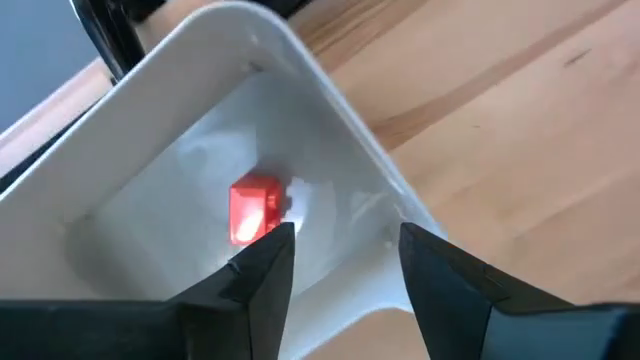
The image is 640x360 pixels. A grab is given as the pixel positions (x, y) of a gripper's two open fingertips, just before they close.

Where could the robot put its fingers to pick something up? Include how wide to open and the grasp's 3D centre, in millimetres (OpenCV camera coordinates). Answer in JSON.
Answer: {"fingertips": [[224, 203], [301, 205]], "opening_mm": 47, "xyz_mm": [-36, 13, 194]}

